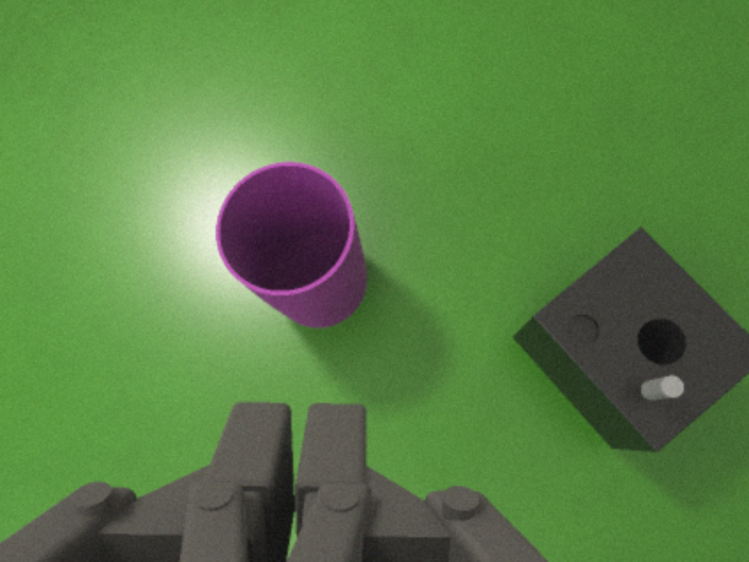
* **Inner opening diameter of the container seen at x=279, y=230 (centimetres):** 6 cm
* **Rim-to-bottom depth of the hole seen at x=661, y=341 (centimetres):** 3 cm
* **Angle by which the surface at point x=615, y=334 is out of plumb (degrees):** 90 degrees
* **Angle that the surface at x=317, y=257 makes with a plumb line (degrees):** 90 degrees
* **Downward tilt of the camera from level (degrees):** 74 degrees
